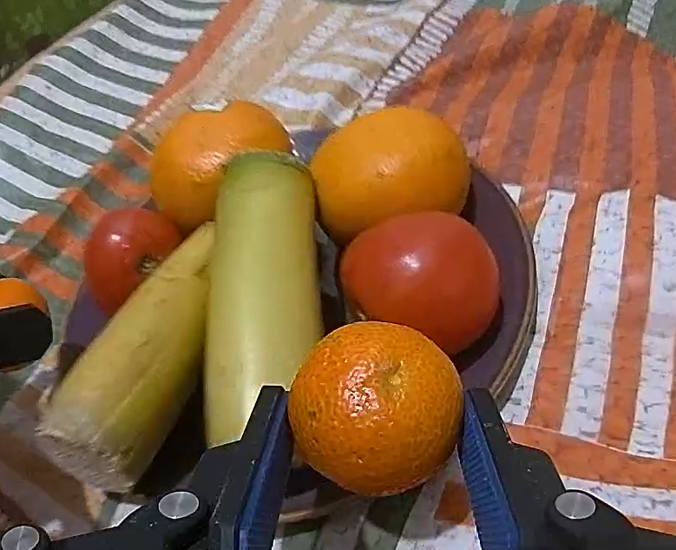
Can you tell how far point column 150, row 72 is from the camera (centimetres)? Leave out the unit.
37.9
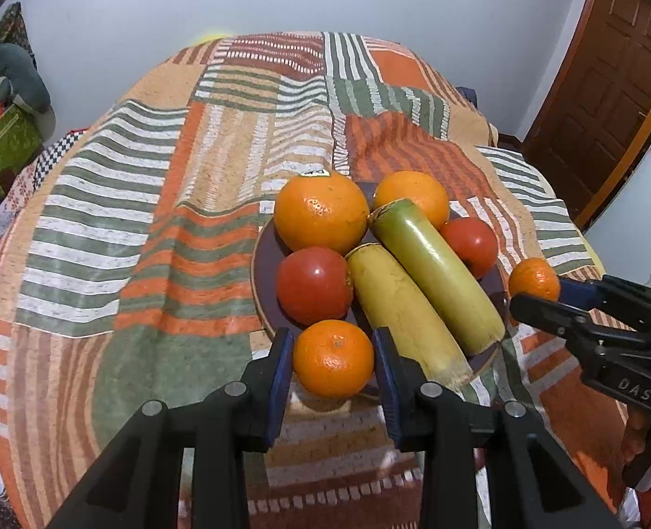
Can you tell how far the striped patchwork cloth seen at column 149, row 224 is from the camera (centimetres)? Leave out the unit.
22.0
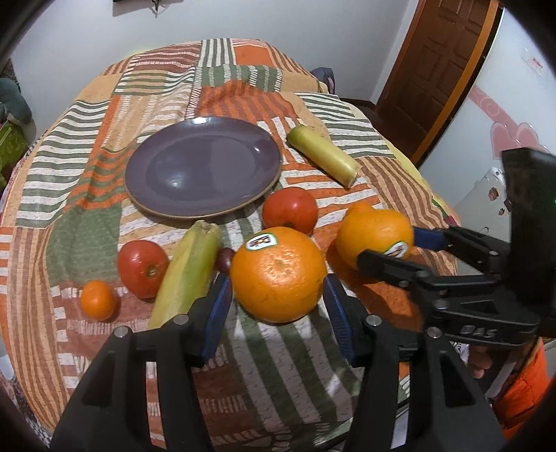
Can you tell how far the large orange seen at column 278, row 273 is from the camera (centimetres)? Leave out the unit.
12.5
